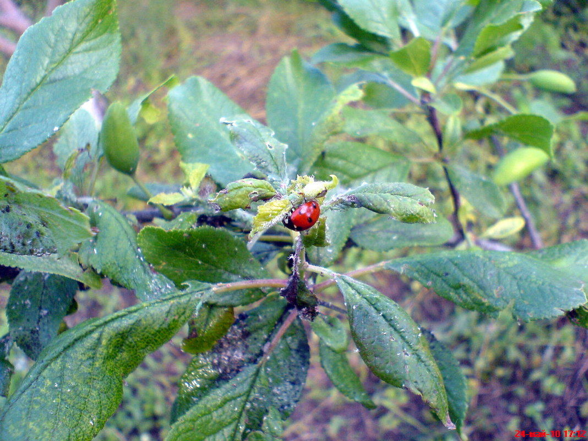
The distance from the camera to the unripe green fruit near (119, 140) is eleven centimetres.
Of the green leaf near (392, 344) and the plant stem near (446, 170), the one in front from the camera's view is the green leaf.
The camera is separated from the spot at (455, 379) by twelve centimetres.
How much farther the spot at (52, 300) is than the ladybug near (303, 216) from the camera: three centimetres.
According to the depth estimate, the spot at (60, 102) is eleven centimetres from the camera.
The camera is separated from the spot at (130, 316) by ten centimetres.
